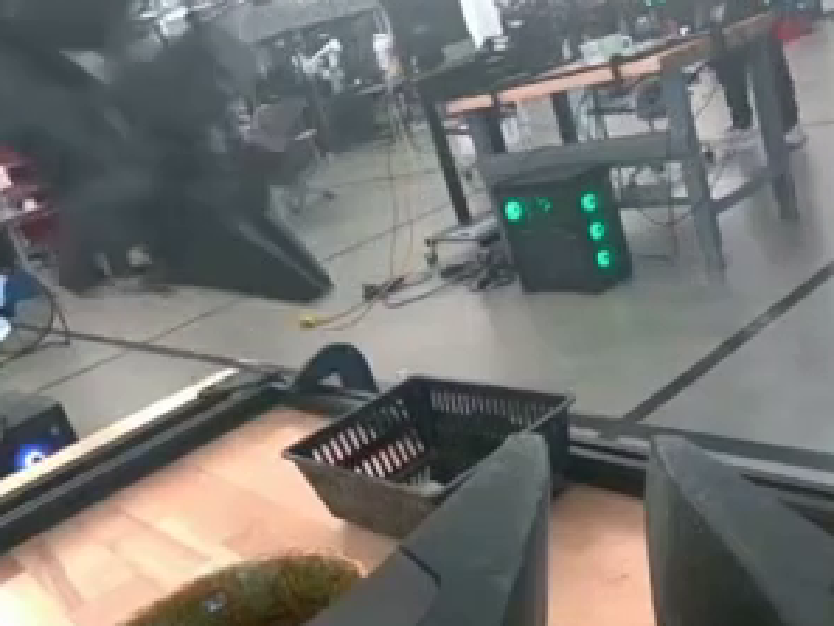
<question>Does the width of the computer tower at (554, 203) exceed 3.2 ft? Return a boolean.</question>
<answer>false</answer>
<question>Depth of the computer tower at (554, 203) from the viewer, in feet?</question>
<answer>13</answer>
